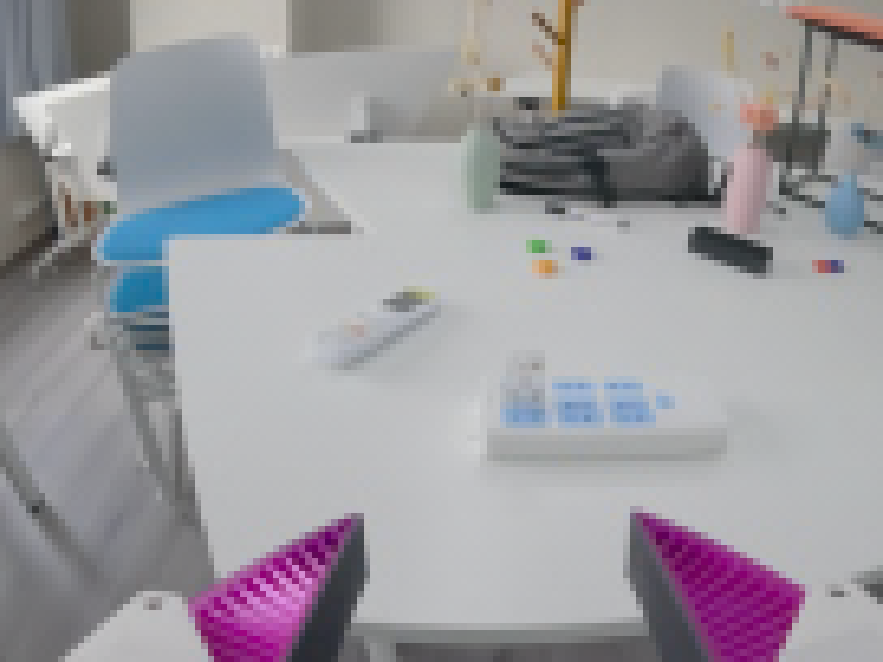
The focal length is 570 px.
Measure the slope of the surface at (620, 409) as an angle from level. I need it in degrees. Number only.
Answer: 1
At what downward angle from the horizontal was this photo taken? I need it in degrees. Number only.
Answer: 32
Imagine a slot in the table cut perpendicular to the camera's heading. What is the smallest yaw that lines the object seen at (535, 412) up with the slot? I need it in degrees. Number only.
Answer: 5
